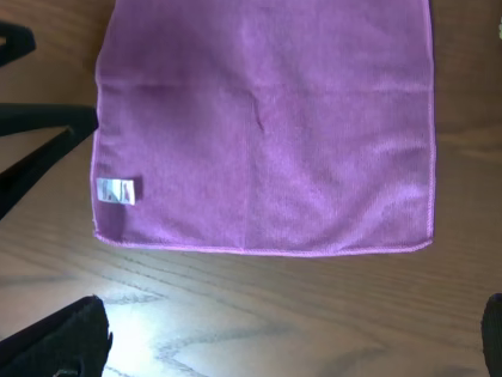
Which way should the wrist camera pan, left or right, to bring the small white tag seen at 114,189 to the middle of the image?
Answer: left
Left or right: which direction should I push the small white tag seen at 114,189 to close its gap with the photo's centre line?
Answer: right
